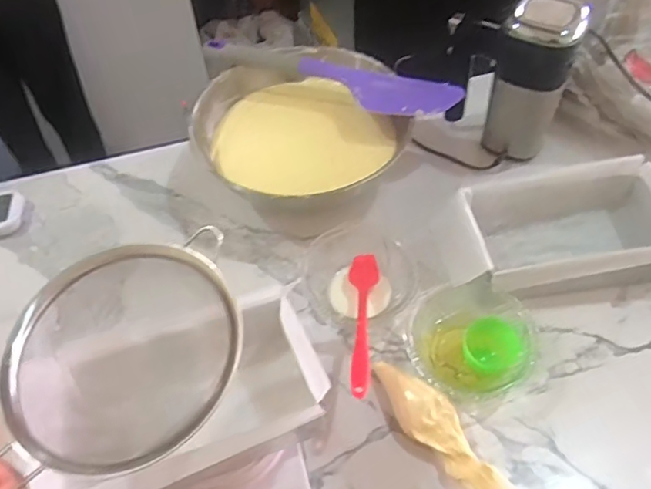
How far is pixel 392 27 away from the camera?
4.576 ft

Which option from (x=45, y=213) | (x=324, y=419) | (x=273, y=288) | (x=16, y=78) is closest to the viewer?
(x=324, y=419)

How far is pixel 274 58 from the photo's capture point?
2.307 ft

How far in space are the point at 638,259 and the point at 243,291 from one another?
0.421 meters

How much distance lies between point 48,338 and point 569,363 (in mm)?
530

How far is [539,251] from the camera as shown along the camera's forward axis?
63.4cm

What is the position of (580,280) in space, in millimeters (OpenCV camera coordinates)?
(274, 38, 597)

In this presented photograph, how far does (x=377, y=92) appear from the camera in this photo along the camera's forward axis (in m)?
0.666

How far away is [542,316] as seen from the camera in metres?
0.591

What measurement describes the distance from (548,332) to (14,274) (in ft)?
1.976

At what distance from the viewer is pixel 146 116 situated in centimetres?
173.7

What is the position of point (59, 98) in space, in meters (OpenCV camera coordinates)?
(-0.731, -0.402, 1.530)

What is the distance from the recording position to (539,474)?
0.493 metres

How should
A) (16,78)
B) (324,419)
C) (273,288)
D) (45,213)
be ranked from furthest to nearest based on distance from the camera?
1. (16,78)
2. (45,213)
3. (273,288)
4. (324,419)

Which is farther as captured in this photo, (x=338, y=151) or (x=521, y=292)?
(x=338, y=151)

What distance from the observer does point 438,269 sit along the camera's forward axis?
1.868 feet

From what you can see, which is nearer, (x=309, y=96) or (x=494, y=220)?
(x=494, y=220)

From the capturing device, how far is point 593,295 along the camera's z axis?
599 mm

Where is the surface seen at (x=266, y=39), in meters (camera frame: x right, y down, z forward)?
(-0.201, -0.703, 1.913)

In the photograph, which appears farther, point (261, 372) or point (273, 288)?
point (273, 288)

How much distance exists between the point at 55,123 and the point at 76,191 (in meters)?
0.957

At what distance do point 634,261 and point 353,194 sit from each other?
12.36 inches

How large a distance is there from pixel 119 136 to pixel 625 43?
142.9cm
